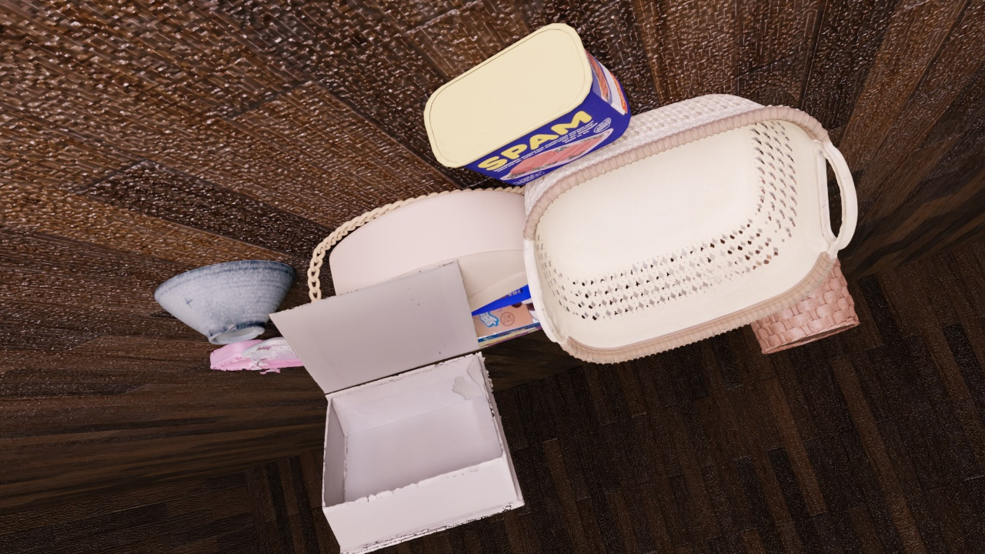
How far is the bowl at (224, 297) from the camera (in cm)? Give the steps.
Endpoints: (153, 296), (295, 272)
True size ≈ 14.5 cm
Size in pixels = √((295 − 153)² + (296 − 272)²) = 144 px
Focal length ≈ 710 px
Distance = focal length × true size / size in pixels = 710 × 14.5 / 144 = 71.5 cm
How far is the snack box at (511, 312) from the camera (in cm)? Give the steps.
Endpoints: (474, 326), (535, 307)
True size ≈ 8.8 cm
Size in pixels = √((535 − 474)² + (326 − 307)²) = 64 px
Distance = focal length × true size / size in pixels = 710 × 8.8 / 64 = 97.6 cm
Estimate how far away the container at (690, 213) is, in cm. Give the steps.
Endpoints: (524, 228), (854, 228)
True size ≈ 27.2 cm
Size in pixels = 854 − 524 = 330 px
Distance = focal length × true size / size in pixels = 710 × 27.2 / 330 = 58.5 cm
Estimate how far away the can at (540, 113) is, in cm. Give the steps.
Endpoints: (441, 163), (606, 67)
True size ≈ 13.0 cm
Size in pixels = √((606 − 441)² + (163 − 67)²) = 191 px
Distance = focal length × true size / size in pixels = 710 × 13.0 / 191 = 48.3 cm
